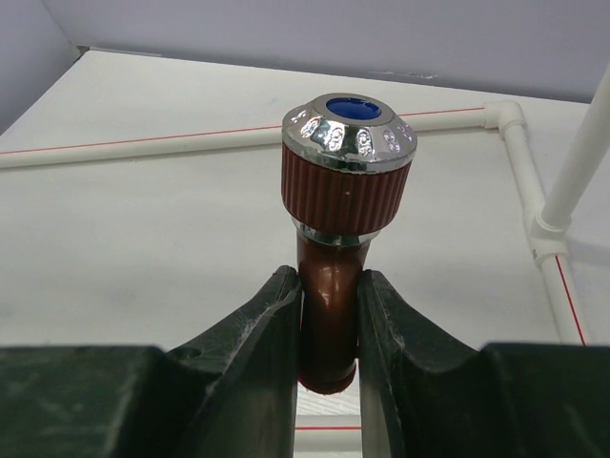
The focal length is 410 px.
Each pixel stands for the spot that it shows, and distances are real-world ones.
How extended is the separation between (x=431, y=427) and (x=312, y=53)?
675 mm

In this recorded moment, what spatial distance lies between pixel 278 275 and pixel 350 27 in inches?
21.87

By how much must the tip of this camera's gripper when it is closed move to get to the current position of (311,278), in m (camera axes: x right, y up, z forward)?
(-0.008, 0.002, -0.022)

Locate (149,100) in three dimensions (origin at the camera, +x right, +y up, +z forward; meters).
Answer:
(-0.258, 0.214, 0.705)

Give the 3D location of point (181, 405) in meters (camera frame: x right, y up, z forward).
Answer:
(-0.013, -0.018, 0.044)

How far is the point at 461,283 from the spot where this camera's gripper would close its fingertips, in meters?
0.322

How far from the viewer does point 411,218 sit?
483mm

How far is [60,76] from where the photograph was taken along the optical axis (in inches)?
33.82

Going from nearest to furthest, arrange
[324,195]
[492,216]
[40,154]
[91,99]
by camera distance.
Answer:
1. [324,195]
2. [492,216]
3. [40,154]
4. [91,99]

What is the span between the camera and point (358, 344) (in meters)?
0.129

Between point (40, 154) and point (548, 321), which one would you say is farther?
point (40, 154)

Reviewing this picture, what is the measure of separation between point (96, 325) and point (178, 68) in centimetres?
47.3

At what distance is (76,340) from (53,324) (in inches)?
1.59

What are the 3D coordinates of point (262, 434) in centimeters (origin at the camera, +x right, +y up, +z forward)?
(-0.7, -3.6, 7.2)

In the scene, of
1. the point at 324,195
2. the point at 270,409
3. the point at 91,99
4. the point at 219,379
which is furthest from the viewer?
the point at 91,99

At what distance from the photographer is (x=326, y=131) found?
102mm

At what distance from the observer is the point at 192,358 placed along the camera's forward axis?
0.236ft

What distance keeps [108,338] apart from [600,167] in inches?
24.08

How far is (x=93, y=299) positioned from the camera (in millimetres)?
506

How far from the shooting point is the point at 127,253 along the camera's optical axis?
536 mm

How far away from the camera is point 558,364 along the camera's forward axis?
3.1 cm

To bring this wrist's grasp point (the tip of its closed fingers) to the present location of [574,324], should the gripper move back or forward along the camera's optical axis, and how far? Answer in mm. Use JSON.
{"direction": "forward", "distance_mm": 220}

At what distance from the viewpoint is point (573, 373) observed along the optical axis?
0.031 m

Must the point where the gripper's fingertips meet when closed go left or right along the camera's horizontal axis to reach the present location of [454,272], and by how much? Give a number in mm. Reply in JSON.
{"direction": "right", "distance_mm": 153}

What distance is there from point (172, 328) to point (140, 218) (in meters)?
0.175

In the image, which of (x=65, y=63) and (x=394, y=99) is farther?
(x=65, y=63)

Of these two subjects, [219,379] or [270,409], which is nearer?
[219,379]
